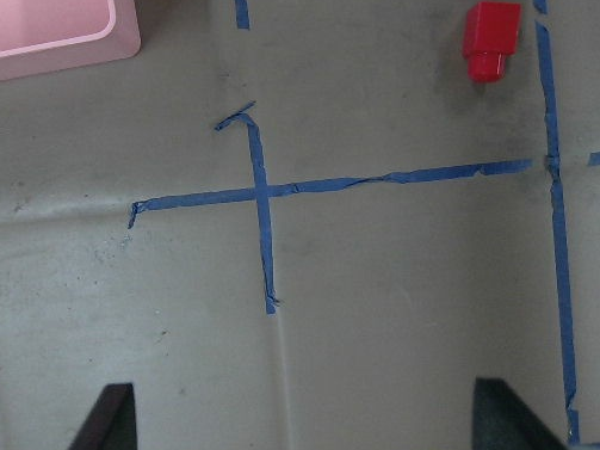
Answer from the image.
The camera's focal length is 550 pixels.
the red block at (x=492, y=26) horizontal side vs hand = right
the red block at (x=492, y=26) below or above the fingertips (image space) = above
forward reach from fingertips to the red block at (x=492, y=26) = 27.3 cm
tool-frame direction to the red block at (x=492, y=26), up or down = up
